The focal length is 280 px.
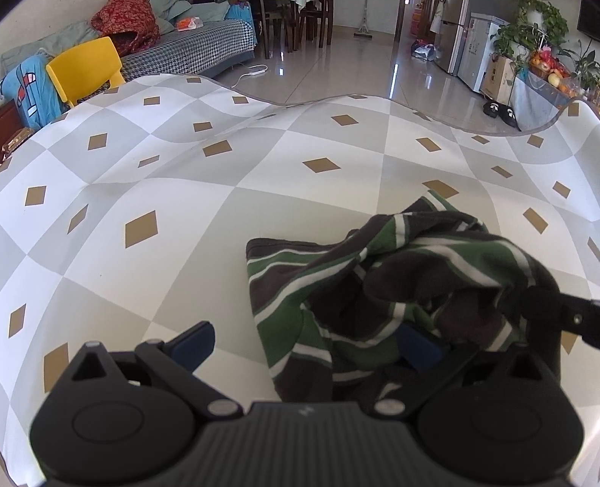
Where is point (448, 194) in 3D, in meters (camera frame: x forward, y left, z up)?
(0.347, -0.203, 0.069)

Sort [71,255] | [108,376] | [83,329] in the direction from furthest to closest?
[71,255] → [83,329] → [108,376]

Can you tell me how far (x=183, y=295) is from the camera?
0.24 meters

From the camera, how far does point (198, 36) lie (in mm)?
1126

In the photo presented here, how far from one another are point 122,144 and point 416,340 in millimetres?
649

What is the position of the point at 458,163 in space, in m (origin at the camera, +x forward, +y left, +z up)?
(0.466, -0.301, 0.157)

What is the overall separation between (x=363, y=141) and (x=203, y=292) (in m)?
0.38

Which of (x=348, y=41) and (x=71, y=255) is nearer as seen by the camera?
(x=71, y=255)

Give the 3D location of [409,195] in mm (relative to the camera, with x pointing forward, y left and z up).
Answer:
(342, -141, 63)

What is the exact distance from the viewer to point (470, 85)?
5.952 feet

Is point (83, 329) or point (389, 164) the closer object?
point (83, 329)

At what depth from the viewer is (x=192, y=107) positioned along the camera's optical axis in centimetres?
63.8

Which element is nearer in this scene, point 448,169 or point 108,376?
point 108,376

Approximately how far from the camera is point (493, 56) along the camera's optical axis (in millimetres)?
1359

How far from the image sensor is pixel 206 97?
68.6 cm

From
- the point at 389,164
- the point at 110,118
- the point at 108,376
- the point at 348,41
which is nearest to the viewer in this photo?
the point at 108,376

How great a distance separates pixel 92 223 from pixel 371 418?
0.41 meters

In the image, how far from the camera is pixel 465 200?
0.34 m

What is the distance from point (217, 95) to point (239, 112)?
107mm

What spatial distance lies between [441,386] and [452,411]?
0.01 meters

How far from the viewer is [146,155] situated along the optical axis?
0.51 m

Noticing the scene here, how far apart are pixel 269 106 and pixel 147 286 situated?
0.66 metres

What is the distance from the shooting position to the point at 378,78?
1795 mm
